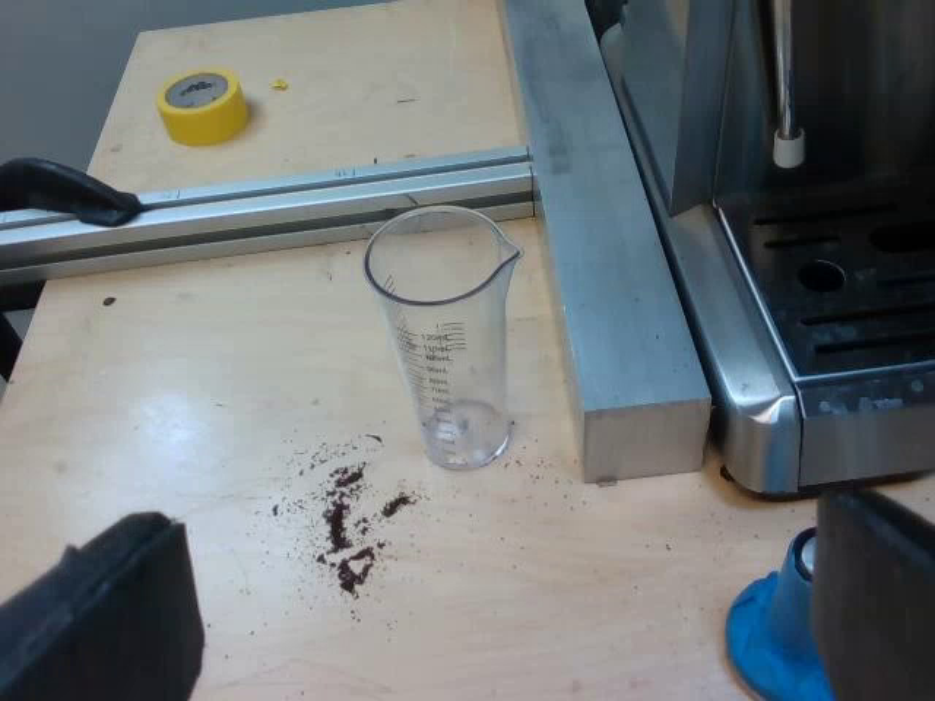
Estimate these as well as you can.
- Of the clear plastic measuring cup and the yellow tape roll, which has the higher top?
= clear plastic measuring cup
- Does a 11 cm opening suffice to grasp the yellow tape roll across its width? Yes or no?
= Yes
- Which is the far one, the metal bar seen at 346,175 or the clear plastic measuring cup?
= metal bar
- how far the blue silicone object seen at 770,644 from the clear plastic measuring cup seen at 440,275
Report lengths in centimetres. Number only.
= 18.5
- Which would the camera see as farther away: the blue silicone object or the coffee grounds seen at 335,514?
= coffee grounds
